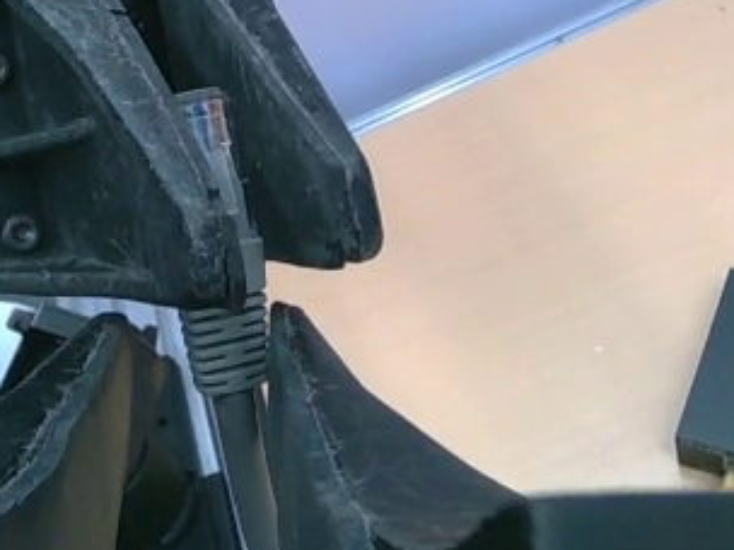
Is the distance from the camera to the spot at pixel (481, 148) greater than the distance to the grey boot at pixel (225, 326)? Answer: Yes
Is it the spot at pixel (109, 372) or the spot at pixel (10, 68) that's closer to the camera? Answer: The spot at pixel (109, 372)
What distance separates the spot at pixel (698, 461) from the camera? Answer: 45.3 cm
Estimate the real-world distance between the spot at pixel (307, 329) and the grey boot at pixel (225, 326). Answer: 1.1 cm
Compute the depth of the spot at pixel (307, 329) in camera coordinates. Answer: 13.3 cm
